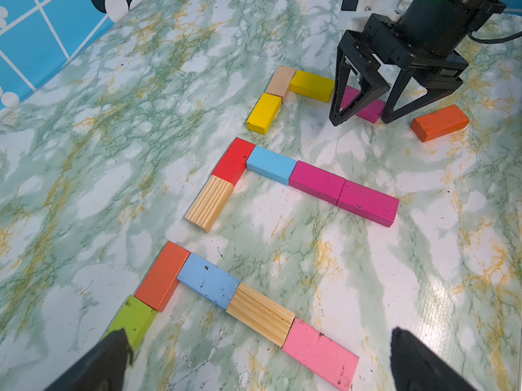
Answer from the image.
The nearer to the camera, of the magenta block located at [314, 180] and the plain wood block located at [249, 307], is the plain wood block.
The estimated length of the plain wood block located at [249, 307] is 6 centimetres.
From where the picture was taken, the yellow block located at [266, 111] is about 38 centimetres away.
